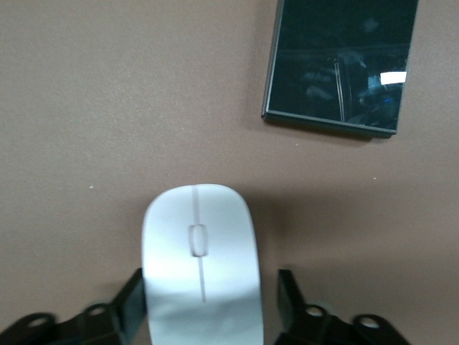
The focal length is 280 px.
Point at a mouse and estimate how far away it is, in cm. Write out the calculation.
Location: (201, 269)
Opposite edges: (142, 270), (258, 262)
Size in pixels = sqrt((258 - 142)^2 + (270 - 262)^2) = 116 px
Physical size: about 5.8 cm
Depth = focal length * physical size / size in pixels = 280 * 5.8 / 116 = 14.0 cm
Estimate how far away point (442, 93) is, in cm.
15.8
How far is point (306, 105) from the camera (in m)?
0.140
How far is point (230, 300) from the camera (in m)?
0.139
